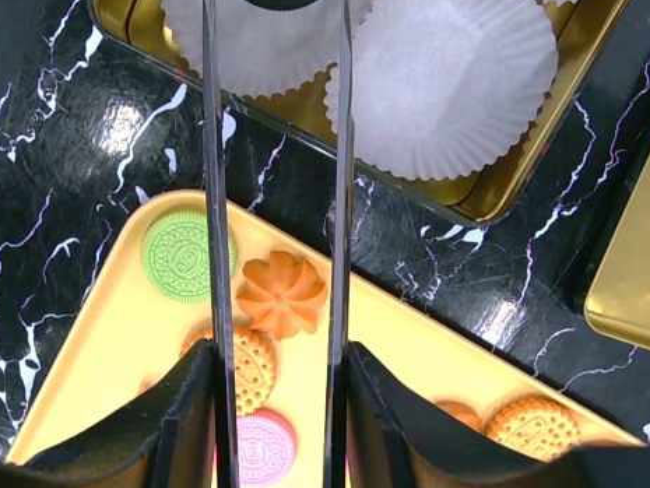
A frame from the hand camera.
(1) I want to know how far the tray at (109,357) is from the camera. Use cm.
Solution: 26.3 cm
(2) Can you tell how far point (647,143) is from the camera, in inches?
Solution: 10.0 in
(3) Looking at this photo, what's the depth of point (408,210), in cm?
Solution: 26.3 cm
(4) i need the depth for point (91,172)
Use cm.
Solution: 24.8 cm
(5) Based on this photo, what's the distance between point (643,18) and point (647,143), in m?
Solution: 0.054 m
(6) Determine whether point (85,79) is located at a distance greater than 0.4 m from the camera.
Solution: No
